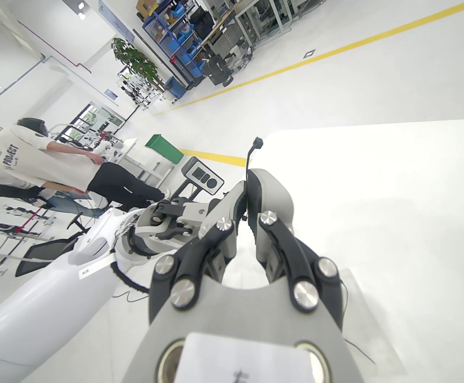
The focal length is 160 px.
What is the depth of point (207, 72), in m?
3.391
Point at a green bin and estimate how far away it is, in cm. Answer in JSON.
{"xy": [157, 143], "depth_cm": 228.0}
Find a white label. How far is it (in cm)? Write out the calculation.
Pixel: (210, 358)
Opposite edges: (181, 357), (309, 357)
Span in pixels = 309 - 181 = 128 px
Physical span: about 3.6 cm
Distance = focal length * physical span / span in pixels = 160 * 3.6 / 128 = 4.5 cm
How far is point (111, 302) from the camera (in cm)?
167.3
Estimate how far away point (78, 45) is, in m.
4.457
